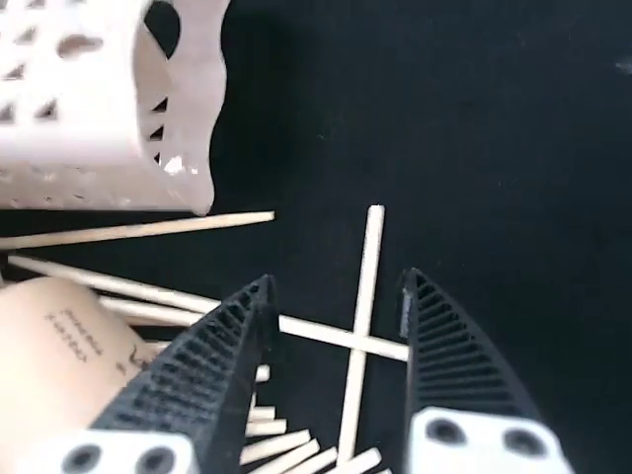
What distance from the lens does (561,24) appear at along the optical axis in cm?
23.8

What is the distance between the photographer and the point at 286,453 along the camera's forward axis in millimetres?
179

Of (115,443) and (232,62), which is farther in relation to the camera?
(232,62)

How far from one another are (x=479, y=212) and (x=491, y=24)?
0.352 feet

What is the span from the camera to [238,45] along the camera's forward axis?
243 millimetres

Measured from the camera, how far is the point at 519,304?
0.20 metres

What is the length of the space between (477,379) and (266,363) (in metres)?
0.12

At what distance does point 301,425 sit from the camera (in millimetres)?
186

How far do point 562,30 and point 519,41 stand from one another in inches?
0.95

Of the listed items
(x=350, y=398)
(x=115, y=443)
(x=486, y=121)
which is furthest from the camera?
(x=486, y=121)

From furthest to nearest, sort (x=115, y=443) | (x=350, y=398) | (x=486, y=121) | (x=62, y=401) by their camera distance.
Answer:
(x=486, y=121) > (x=350, y=398) > (x=62, y=401) > (x=115, y=443)

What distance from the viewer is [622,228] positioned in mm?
206

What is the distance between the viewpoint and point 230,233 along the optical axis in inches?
8.34

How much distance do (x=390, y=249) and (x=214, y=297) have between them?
0.273ft

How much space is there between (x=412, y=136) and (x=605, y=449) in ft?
0.52

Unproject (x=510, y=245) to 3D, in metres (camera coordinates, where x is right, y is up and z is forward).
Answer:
(0.091, -0.007, 0.206)

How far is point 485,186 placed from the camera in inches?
8.46

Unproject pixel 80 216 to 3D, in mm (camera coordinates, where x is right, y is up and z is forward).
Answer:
(-111, 7, 217)

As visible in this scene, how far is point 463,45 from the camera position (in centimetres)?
23.8

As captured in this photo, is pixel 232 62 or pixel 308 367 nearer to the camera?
pixel 308 367

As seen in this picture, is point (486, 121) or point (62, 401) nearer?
point (62, 401)

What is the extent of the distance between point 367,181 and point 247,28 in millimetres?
111

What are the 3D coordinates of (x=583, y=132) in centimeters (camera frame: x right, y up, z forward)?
(13.3, 4.8, 22.0)
